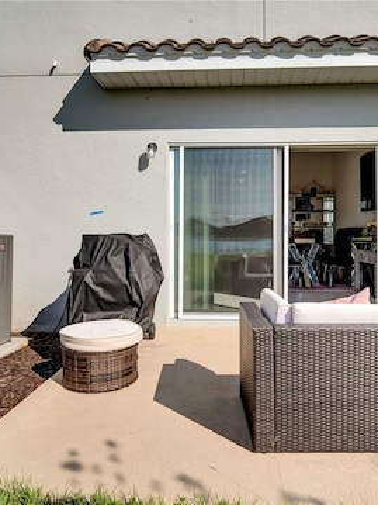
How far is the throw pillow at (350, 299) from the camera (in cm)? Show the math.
Opposite edges: (324, 302), (369, 287)
Actual size: about 32.6 cm
Size in the image = sqrt((369 - 324)^2 + (302 - 287)^2) = 47 px
Focal length: about 400 px
Distance from the camera = focal length * actual size / size in the image = 400 * 32.6 / 47 = 277.4 cm
